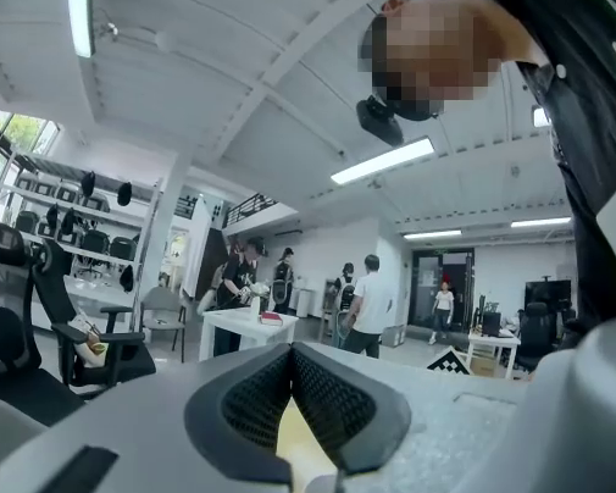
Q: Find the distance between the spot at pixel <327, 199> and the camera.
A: 346.0 cm.
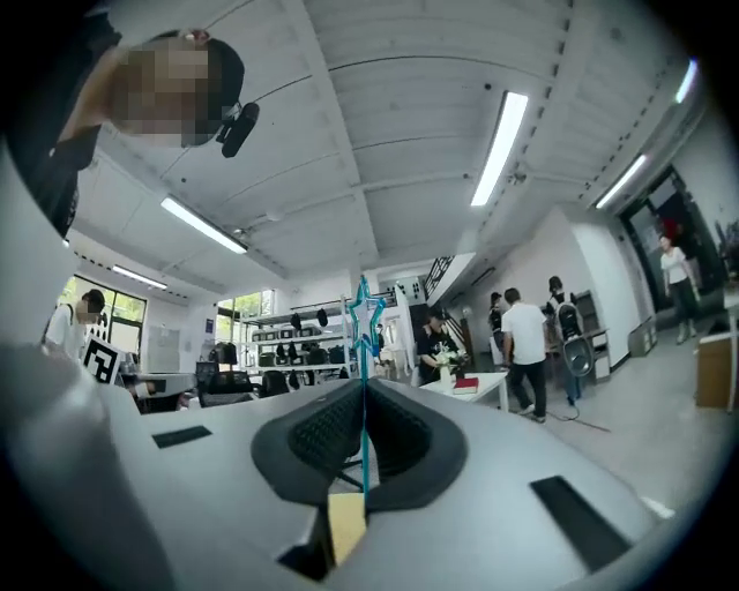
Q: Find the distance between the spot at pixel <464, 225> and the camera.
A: 263.7 cm.
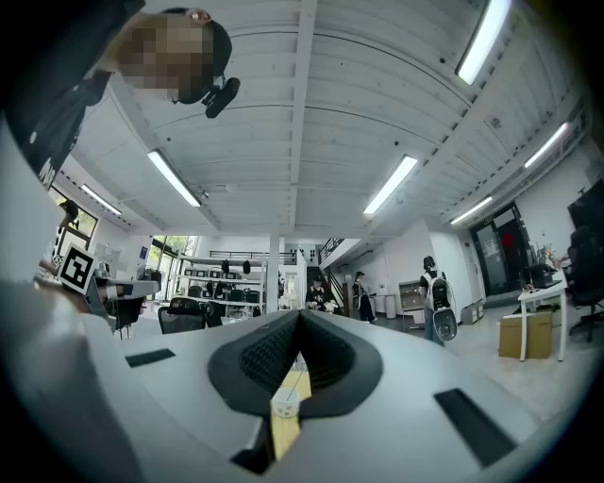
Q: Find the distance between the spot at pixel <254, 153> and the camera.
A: 168.8 cm.
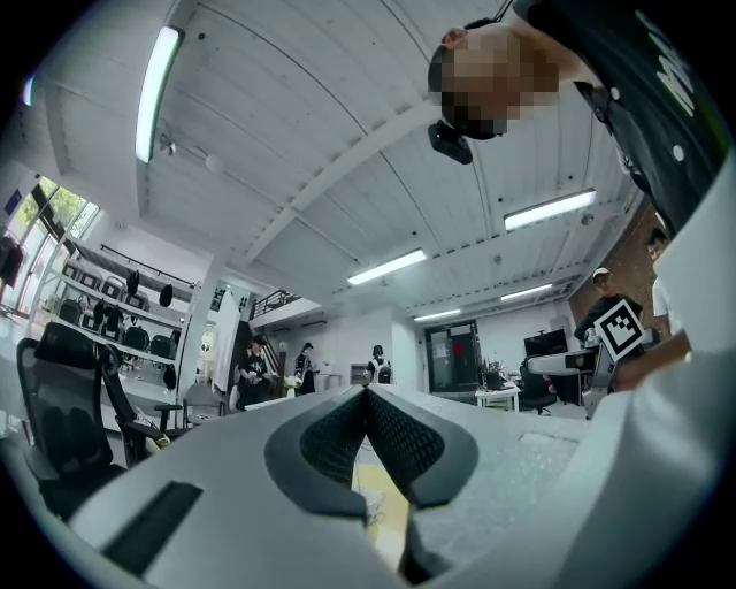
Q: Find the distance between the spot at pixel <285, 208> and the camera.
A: 175.9 cm.
